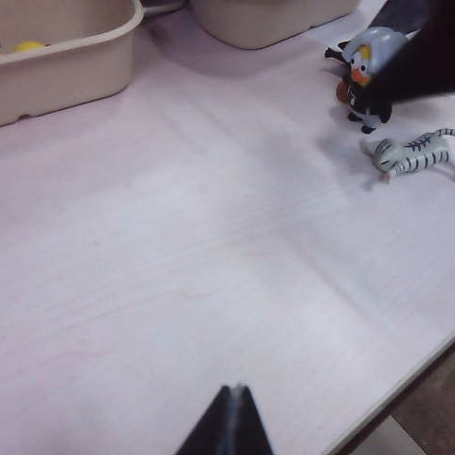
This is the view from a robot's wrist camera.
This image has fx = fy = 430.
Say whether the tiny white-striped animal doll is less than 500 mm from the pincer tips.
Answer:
Yep
